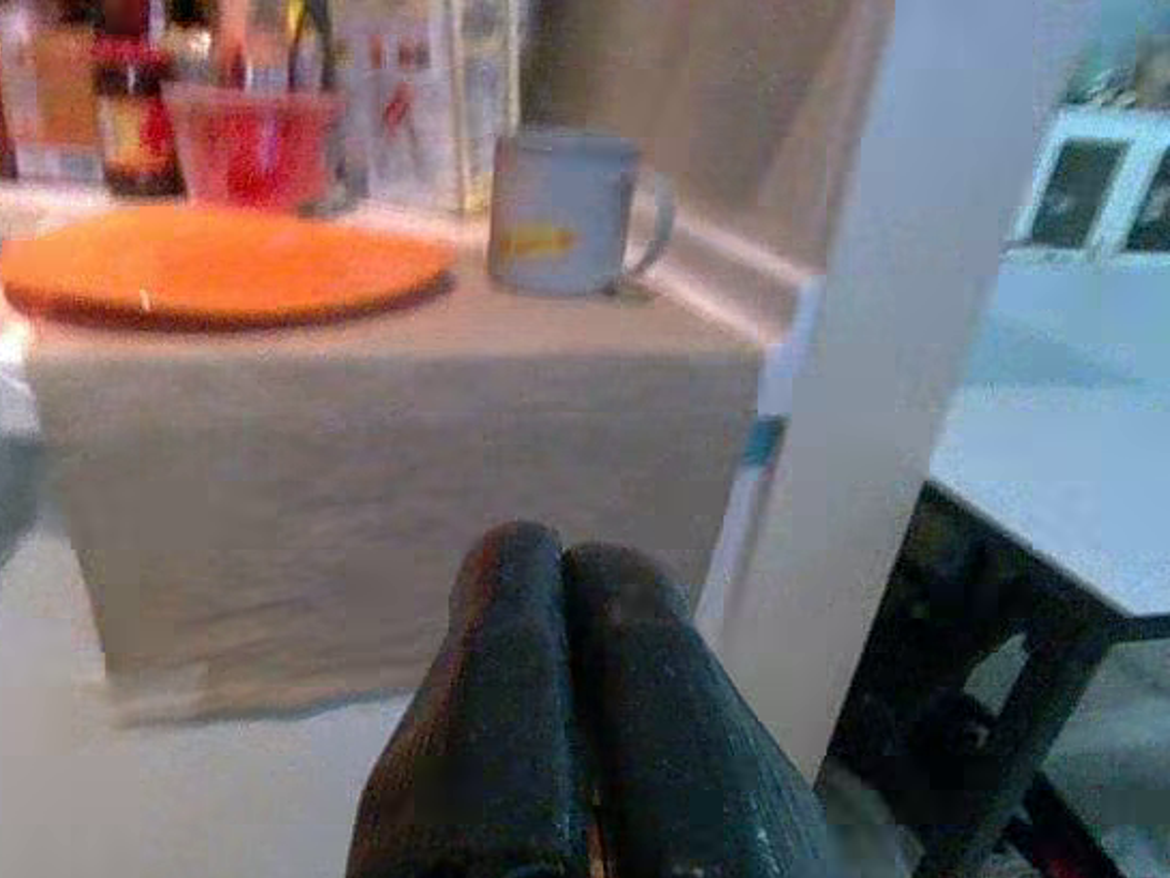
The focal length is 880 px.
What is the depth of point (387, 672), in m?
0.461
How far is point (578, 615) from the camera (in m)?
0.081
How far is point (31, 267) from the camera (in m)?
0.407
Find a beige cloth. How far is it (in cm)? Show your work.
Location: (275, 494)
Opposite edges: (70, 530), (746, 432)
Size in pixels = √((746 - 70)² + (530 - 432)²) = 683 px
Actual size ≈ 31.1 cm
Depth = focal length · actual size / size in pixels = 880 · 31.1 / 683 = 40.1 cm
